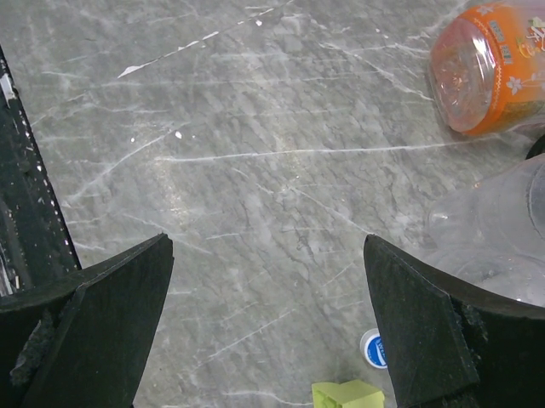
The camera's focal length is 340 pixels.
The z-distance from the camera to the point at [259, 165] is 0.322 m.
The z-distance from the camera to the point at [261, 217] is 0.315 m.
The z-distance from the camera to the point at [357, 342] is 0.297 m.
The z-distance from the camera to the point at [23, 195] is 0.322 m.
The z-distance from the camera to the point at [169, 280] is 0.146 m.
